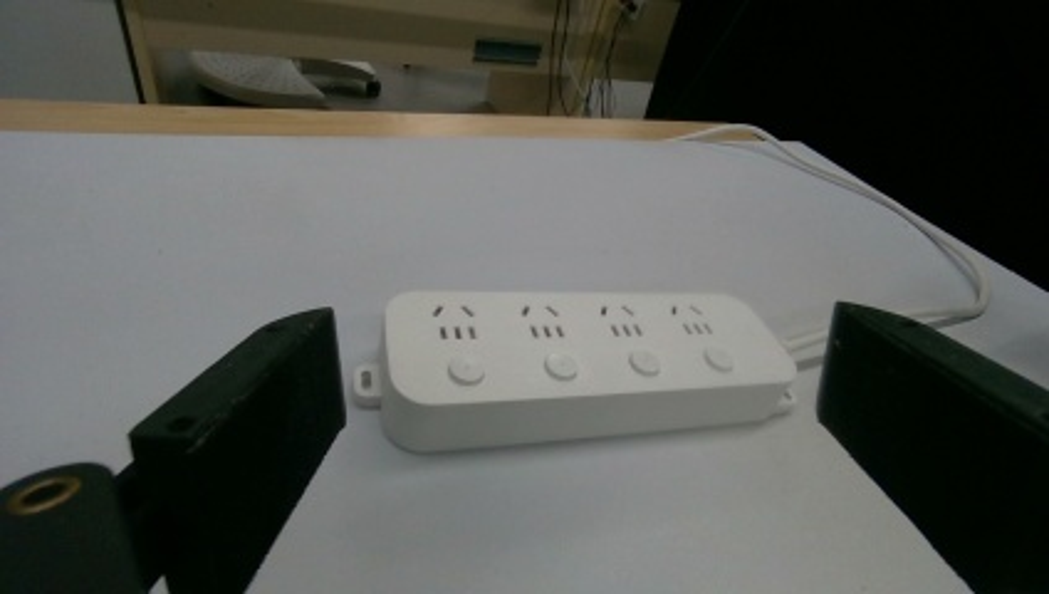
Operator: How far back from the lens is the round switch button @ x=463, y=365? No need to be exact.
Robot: ~22cm
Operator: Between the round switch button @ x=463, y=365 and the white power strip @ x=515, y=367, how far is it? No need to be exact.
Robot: ~2cm
